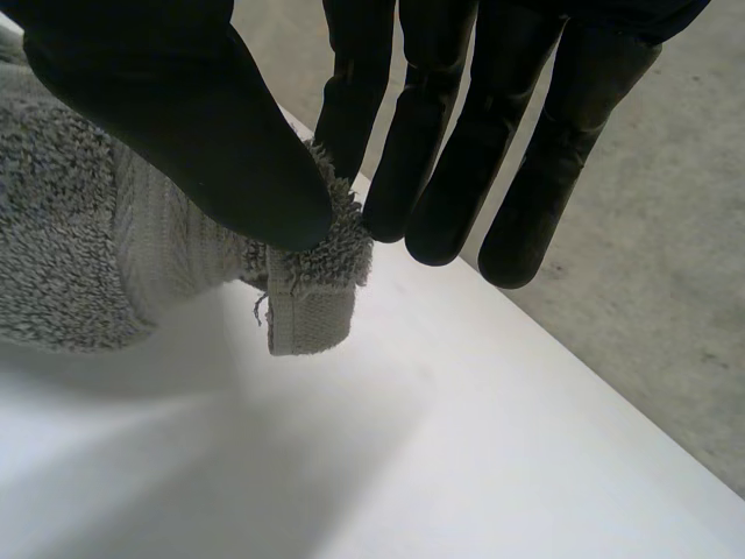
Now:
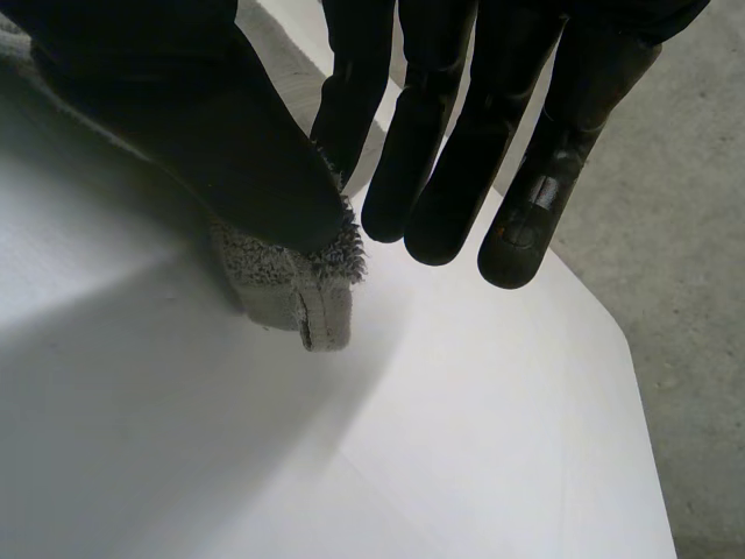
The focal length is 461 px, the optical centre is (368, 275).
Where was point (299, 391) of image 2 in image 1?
out of view
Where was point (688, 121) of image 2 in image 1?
out of view
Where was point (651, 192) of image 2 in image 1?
out of view
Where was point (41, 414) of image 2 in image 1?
out of view
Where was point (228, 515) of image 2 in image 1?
out of view
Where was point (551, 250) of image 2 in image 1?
[698, 463]
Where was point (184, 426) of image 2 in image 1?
out of view
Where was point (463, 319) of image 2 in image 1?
out of view
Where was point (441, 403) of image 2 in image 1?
out of view
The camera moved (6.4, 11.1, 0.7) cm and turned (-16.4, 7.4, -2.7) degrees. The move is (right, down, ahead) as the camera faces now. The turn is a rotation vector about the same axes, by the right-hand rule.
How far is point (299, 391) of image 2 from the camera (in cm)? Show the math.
Match in image 1: out of view, so can't triangulate
Depth ~ 18.9 cm
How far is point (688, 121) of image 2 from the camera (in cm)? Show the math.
Match in image 1: out of view, so can't triangulate
Depth ~ 54.2 cm
